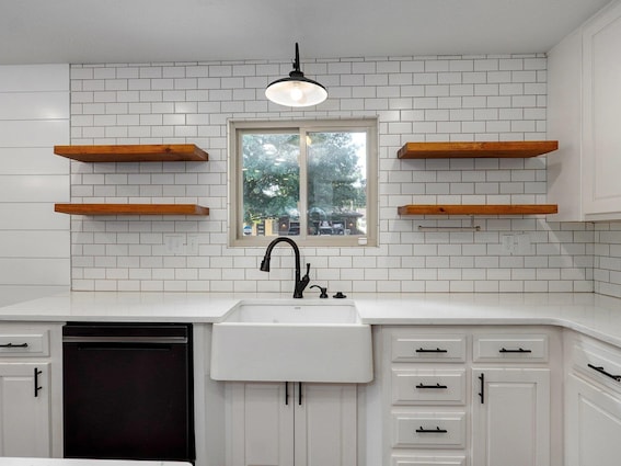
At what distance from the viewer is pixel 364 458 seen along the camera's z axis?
185cm

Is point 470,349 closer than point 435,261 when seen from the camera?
Yes

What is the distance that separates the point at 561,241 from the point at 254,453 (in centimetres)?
219

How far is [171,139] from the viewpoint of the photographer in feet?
8.33

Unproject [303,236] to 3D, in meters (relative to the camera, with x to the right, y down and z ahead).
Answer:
(-0.04, 0.02, 2.57)

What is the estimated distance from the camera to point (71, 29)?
2137 mm

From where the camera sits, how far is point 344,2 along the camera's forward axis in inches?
74.3

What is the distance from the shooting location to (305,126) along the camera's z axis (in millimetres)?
2557

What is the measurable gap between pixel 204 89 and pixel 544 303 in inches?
96.0

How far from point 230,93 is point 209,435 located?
6.57 feet

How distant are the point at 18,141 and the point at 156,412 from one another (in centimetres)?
204

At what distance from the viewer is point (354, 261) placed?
2.49 m

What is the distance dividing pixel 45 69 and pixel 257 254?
1.88 m

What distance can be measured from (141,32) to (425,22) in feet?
5.16

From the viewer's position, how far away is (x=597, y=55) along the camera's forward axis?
75.9 inches

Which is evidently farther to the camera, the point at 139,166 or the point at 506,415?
the point at 139,166

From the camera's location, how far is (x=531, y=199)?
7.93ft

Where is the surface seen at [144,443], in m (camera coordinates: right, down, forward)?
(-0.79, 1.00, 1.83)

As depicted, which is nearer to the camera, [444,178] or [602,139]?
[602,139]

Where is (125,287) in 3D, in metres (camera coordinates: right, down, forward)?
(-1.23, 0.36, 2.56)

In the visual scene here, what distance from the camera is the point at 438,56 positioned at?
8.01 ft
